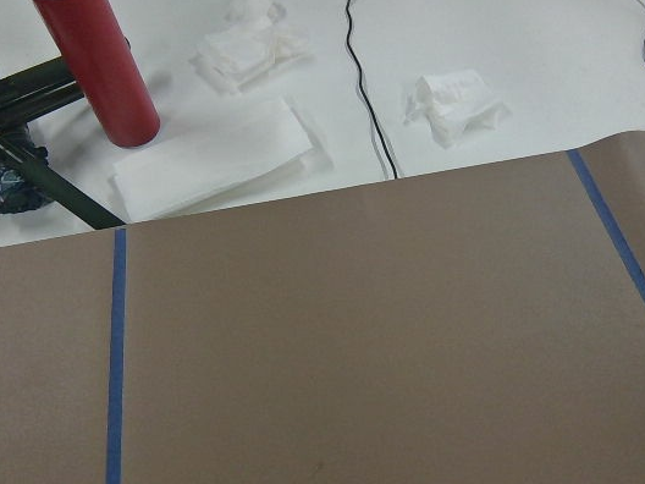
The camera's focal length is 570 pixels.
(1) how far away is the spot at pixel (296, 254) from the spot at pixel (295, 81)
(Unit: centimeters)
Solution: 33.8
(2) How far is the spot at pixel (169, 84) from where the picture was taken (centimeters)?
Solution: 73.7
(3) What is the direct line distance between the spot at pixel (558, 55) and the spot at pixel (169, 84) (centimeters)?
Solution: 49.7
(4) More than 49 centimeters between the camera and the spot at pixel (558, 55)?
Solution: yes
